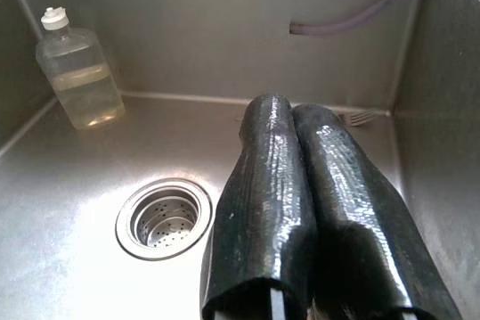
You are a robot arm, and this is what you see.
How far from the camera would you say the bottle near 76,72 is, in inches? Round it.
Looks like 18 in.

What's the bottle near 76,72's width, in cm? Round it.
Just about 8 cm.

